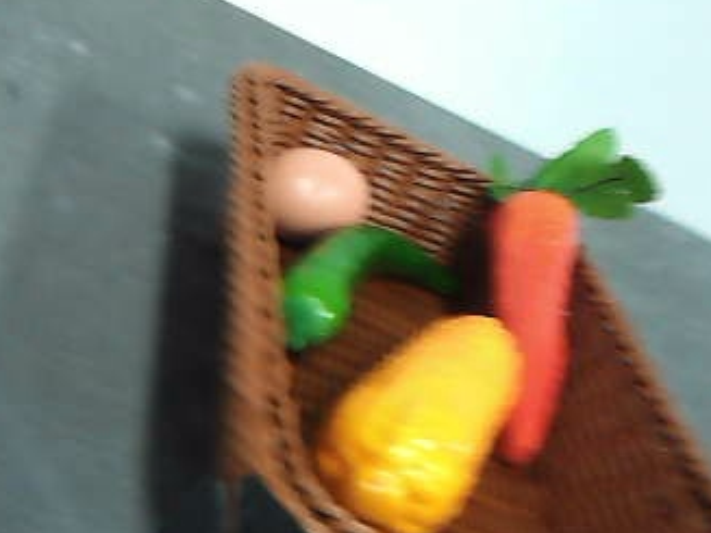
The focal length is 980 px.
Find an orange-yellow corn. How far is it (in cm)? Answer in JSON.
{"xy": [412, 434], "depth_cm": 29.1}
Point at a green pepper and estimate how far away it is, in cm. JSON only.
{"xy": [318, 286], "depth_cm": 36.4}
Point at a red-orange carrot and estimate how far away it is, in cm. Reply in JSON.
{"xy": [535, 233], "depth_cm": 44.7}
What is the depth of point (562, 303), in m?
0.440
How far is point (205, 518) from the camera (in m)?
0.107
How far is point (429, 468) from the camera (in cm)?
28.8
